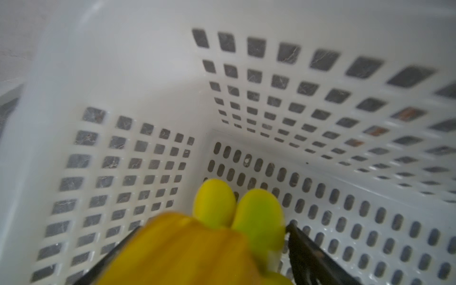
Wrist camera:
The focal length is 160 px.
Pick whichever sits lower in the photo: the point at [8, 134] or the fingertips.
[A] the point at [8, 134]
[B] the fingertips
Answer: B
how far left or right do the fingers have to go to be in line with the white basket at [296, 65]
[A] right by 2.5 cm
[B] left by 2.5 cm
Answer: A
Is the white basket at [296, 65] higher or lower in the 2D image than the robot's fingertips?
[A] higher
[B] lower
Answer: A
